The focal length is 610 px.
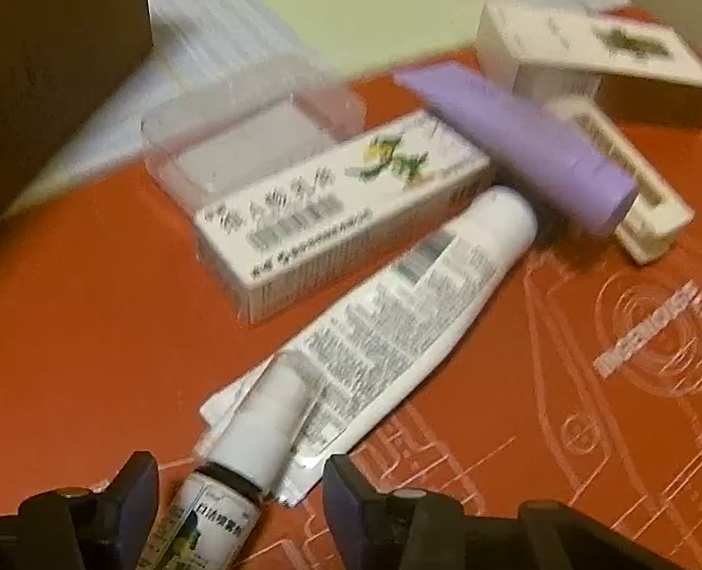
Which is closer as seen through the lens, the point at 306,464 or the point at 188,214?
the point at 306,464

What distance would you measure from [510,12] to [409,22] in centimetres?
6.6

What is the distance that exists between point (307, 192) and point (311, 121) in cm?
6.9

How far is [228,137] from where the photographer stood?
0.267 m

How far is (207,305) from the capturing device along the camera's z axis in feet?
0.721

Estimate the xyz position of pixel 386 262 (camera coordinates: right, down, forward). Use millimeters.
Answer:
(14, -9, 240)

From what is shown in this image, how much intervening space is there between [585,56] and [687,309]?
0.455ft

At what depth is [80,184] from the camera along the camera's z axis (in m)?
0.246

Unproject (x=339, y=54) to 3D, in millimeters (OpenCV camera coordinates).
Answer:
(-3, -125, 317)

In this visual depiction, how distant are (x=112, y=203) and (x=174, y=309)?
0.203ft

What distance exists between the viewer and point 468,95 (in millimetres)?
247

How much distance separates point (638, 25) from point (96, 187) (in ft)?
1.065

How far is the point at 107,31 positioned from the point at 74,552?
0.820ft

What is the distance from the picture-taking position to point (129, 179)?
250mm

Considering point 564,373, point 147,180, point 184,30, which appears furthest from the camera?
point 184,30

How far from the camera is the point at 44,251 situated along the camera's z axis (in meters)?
0.224

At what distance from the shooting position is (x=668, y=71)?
0.299 metres

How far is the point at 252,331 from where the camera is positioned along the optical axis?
0.710 feet

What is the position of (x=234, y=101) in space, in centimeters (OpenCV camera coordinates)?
(-5.3, -8.8, 27.8)

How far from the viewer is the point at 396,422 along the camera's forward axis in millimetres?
203

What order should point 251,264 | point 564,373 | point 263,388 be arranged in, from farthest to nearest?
point 564,373, point 251,264, point 263,388

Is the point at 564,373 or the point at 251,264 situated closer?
the point at 251,264
